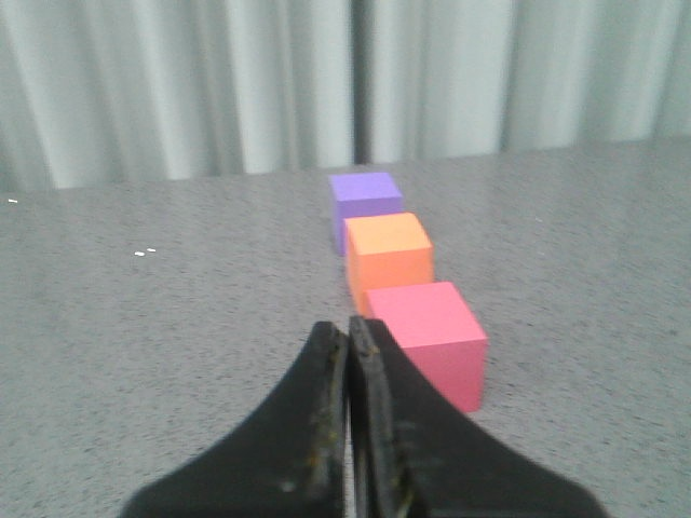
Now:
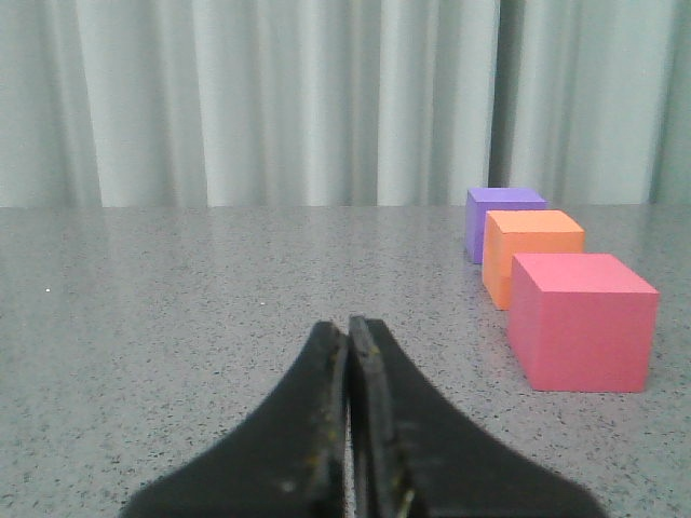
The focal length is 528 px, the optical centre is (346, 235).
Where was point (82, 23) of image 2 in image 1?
out of view
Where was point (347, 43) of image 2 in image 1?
out of view
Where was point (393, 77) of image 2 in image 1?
[246, 40]
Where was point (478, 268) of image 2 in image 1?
[344, 261]
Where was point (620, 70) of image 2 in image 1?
[472, 25]
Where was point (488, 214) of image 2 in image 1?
[347, 223]
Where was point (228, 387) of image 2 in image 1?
[100, 471]
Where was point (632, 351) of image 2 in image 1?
[466, 382]
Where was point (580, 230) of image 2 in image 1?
[428, 245]
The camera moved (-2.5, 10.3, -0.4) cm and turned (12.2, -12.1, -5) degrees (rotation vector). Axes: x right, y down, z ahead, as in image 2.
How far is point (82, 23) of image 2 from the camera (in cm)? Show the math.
Match in image 1: out of view, so can't triangulate
Depth by eye ≈ 63.3 cm
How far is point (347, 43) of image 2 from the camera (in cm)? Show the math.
Match in image 1: out of view, so can't triangulate
Depth by eye ≈ 66.9 cm
